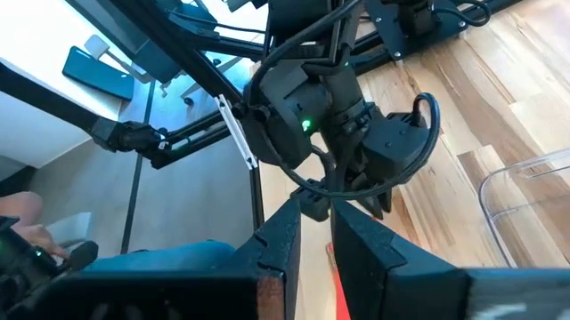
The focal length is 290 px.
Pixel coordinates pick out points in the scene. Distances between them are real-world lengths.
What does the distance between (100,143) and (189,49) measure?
0.284 metres

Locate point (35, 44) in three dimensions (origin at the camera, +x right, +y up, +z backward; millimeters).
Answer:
(-2003, 918, -2245)

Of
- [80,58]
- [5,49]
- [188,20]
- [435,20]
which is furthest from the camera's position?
[80,58]

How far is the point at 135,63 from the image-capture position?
1744mm

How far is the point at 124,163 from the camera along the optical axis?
2.342 m

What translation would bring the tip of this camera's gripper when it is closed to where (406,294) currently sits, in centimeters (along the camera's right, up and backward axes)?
(1.1, -0.6, 5.7)

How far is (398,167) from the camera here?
25.4 cm

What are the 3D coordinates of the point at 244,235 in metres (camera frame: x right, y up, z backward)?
(-0.237, -0.384, -1.492)

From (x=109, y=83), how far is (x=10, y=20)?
0.775 m

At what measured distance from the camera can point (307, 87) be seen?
237 mm

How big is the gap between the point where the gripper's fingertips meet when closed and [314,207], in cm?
17.2

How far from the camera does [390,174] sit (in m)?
0.268

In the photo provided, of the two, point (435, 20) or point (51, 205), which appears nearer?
point (435, 20)

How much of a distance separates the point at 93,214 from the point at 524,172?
2633 mm

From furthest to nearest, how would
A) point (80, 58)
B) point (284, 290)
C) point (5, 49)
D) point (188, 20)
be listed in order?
point (80, 58), point (5, 49), point (188, 20), point (284, 290)

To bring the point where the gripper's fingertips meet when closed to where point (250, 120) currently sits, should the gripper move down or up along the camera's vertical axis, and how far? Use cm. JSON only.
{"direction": "up", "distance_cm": 5.1}

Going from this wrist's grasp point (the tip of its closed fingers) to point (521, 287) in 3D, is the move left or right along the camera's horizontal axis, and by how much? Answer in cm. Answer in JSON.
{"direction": "right", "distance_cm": 1.8}

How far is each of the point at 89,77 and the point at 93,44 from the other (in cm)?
123.3

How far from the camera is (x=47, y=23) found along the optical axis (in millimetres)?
2308

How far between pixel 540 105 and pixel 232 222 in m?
1.409

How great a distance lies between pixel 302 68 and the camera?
9.25 inches

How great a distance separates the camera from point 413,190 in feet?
1.341

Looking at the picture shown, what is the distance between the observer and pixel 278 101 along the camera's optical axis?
21.5 cm

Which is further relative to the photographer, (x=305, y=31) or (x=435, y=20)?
(x=435, y=20)

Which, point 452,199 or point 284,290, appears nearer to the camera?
point 284,290

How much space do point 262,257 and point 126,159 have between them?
2645 millimetres

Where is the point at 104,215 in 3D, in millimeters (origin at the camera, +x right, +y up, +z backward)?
(-1389, -410, -2142)
